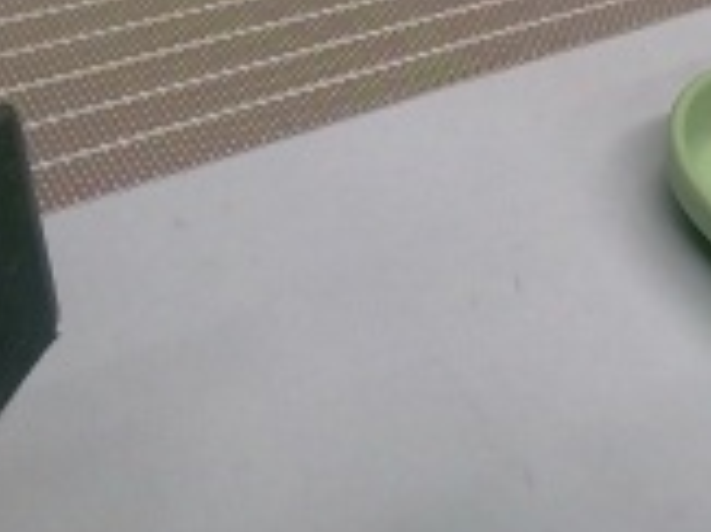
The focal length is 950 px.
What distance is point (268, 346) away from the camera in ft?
0.540

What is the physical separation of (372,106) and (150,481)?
0.099 meters

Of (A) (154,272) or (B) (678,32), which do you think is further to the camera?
(B) (678,32)

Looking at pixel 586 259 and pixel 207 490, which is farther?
pixel 586 259

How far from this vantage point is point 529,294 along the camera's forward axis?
6.90 inches

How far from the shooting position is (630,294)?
17.7cm

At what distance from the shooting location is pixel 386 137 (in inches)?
8.02

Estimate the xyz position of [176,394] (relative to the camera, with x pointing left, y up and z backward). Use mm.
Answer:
(28, -20, -157)

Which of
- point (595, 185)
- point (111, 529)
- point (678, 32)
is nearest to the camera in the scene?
point (111, 529)

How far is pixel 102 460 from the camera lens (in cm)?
14.9

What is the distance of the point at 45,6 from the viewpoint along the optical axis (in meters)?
0.226

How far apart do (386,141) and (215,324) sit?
0.059m

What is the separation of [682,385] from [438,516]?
51mm

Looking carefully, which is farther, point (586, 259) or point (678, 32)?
point (678, 32)

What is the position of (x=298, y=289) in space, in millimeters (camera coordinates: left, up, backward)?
(10, -4, -173)

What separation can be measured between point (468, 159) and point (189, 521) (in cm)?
9.5

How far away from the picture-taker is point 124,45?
0.218 m

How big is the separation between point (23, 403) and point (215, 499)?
35mm

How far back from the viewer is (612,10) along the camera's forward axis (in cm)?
24.6

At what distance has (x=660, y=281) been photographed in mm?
179

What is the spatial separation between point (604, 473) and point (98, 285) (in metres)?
0.092

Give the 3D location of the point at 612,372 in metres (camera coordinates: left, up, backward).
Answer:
(-0.046, -0.019, -0.164)

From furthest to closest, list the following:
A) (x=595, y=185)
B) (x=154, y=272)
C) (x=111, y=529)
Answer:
1. (x=595, y=185)
2. (x=154, y=272)
3. (x=111, y=529)
